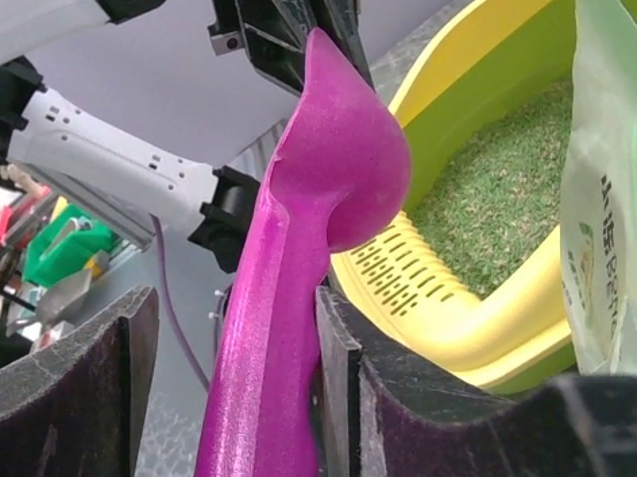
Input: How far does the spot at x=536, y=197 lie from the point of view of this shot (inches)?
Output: Approximately 19.7 inches
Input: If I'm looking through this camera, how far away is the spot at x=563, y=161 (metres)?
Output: Approximately 0.515 metres
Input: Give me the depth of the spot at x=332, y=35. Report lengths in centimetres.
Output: Approximately 24.6 centimetres
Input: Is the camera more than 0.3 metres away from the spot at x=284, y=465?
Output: Nope
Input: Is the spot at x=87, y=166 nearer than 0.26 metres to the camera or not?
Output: Nope
